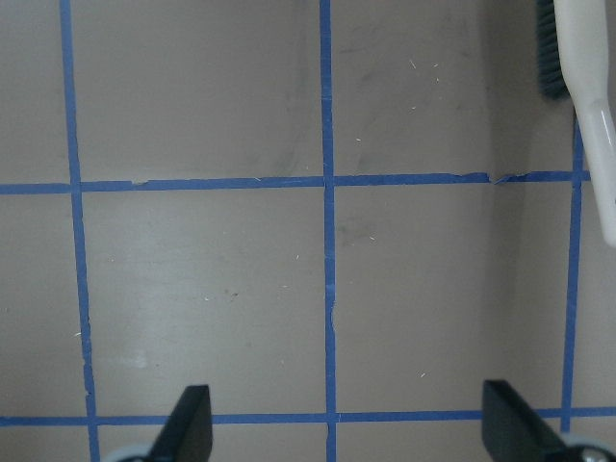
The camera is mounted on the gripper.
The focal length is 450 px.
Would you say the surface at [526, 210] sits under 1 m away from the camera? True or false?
true
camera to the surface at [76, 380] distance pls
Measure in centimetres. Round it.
45 cm or so.
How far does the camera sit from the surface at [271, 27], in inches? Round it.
Roughly 16 in from the viewpoint.
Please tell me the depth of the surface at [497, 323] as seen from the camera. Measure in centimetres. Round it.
Depth: 44 cm.
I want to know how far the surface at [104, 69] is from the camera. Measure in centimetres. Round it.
Looks like 42 cm.
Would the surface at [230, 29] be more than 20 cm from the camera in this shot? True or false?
true
